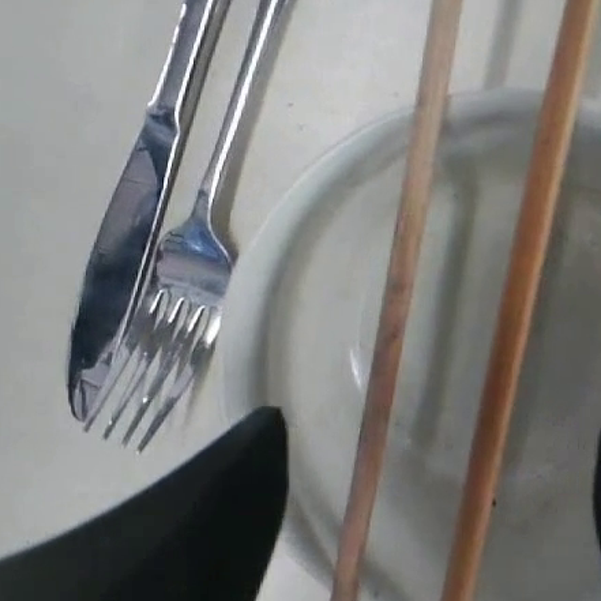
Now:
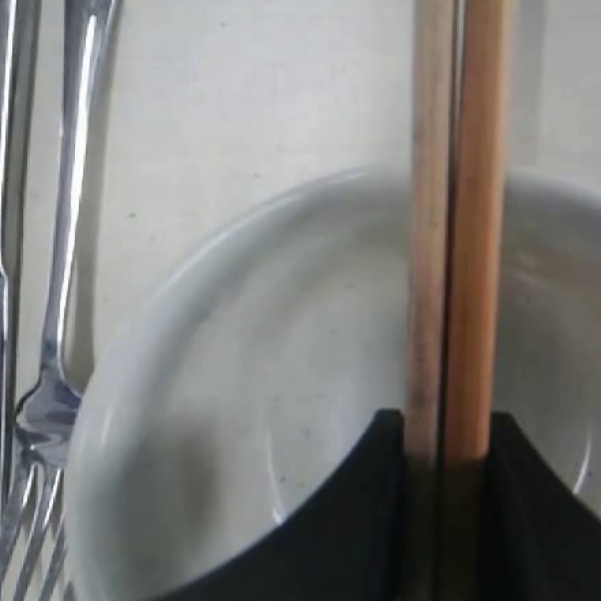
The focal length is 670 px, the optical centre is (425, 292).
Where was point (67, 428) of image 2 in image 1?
[198, 266]
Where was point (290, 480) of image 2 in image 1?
[367, 344]
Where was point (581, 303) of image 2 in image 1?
out of view
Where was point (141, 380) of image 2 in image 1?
[298, 214]
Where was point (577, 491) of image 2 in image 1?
[596, 408]
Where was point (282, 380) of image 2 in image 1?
[380, 261]
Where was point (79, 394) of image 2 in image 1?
[214, 240]
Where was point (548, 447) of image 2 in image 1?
[581, 367]
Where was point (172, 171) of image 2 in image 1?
[329, 75]
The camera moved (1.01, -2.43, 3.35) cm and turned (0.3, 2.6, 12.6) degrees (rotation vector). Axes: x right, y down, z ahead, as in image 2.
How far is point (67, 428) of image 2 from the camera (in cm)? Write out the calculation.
Match in image 1: (198, 266)
Lens distortion: small
Without the rotation = (198, 266) rotated by (-0.3, -2.6, -12.6) degrees = (164, 323)
Parallax in y = 323 - 428 = -105 px
Pixels from centre = 323 - 292 = 31 px
Depth = (focal length × move down - pixels from centre × move ahead) / parallax = (670 × (-2.43) - 31 × 3.35) / (-105) = (-1628.1 - 103.85) / (-105) = -1731.95 / (-105) = 16.5 cm
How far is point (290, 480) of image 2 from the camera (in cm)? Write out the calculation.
Match in image 1: (367, 344)
Lens distortion: small
Without the rotation = (367, 344) rotated by (-0.3, -2.6, -12.6) degrees = (350, 363)
Parallax in y = 363 - 480 = -117 px
Pixels from centre = 363 - 292 = 71 px
Depth = (focal length × move down - pixels from centre × move ahead) / parallax = (670 × (-2.43) - 71 × 3.35) / (-117) = (-1628.1 - 237.85) / (-117) = -1865.95 / (-117) = 15.9 cm
